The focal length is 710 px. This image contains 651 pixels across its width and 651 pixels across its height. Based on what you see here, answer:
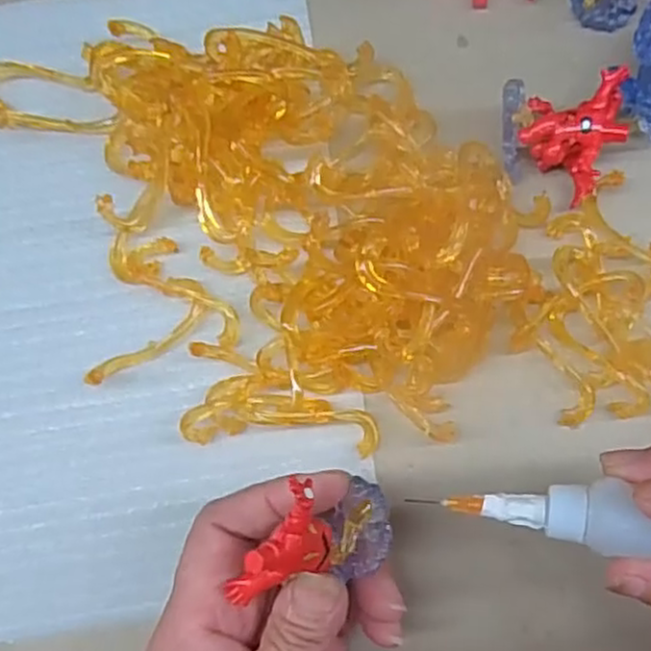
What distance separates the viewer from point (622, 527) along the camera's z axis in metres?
0.189

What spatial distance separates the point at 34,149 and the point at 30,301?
2.60 inches

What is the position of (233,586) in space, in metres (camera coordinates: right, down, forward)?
(-0.028, 0.082, 0.222)

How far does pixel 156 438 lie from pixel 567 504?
0.172 metres

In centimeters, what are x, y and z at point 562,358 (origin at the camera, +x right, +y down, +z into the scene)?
(9.9, 1.4, 28.4)

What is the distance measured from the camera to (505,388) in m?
0.288

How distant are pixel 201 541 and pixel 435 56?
0.774ft

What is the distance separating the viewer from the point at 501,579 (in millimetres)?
273

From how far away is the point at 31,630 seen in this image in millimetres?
291

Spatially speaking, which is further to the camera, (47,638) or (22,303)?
(22,303)

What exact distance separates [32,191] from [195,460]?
139 millimetres

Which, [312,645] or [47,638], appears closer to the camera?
[312,645]

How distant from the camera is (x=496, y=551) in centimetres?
27.6

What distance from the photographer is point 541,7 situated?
0.333 m

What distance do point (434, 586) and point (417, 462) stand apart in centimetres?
5.1

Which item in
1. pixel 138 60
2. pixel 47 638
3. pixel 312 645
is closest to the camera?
pixel 312 645

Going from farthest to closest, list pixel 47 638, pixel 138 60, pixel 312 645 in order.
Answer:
1. pixel 138 60
2. pixel 47 638
3. pixel 312 645

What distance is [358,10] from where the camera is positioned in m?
0.347

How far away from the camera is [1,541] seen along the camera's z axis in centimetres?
30.1

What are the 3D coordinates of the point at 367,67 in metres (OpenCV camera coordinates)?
(0.021, -0.112, 0.328)

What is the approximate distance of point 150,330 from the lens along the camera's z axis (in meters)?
0.313

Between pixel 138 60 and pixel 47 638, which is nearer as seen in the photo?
pixel 47 638

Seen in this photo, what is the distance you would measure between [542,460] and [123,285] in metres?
0.191
